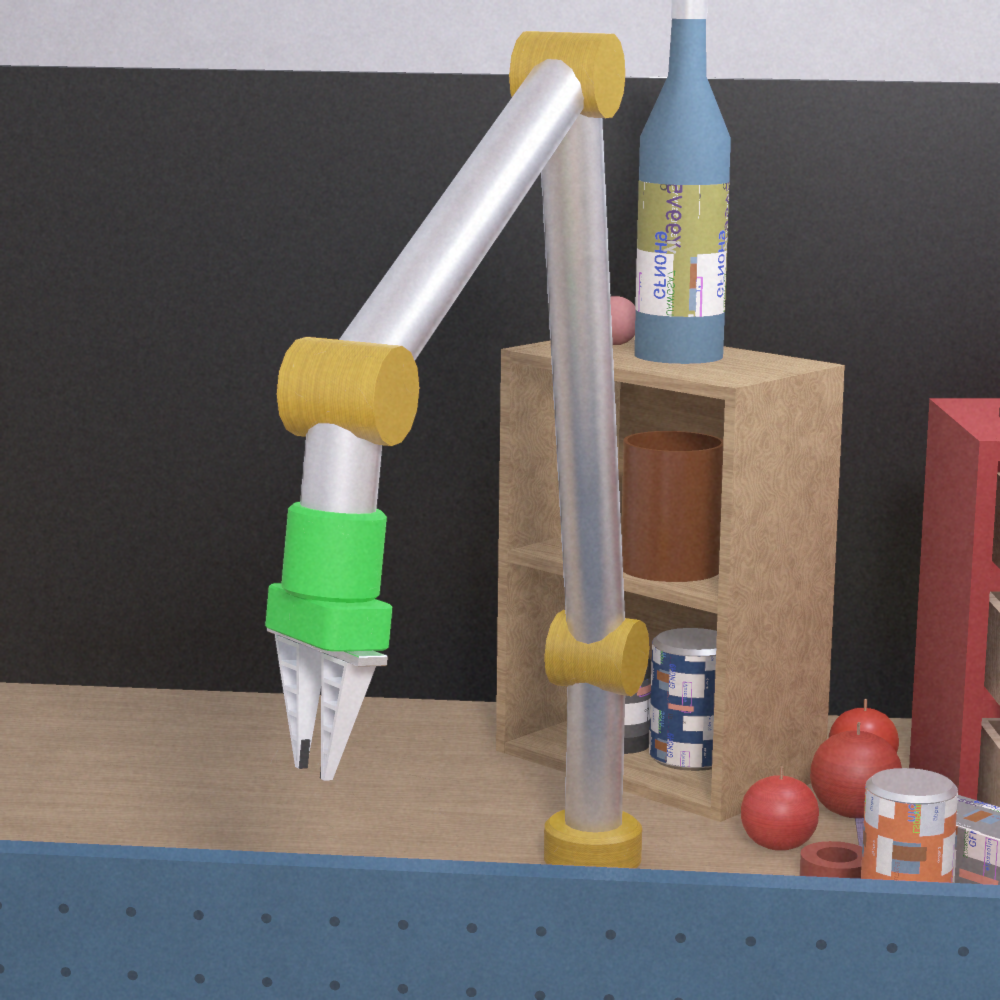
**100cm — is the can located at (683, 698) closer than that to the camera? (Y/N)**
N

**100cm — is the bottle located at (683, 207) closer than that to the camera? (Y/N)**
N

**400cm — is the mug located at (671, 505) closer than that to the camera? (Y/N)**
Y

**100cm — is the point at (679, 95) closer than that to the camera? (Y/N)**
N

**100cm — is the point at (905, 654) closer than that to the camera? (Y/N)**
N

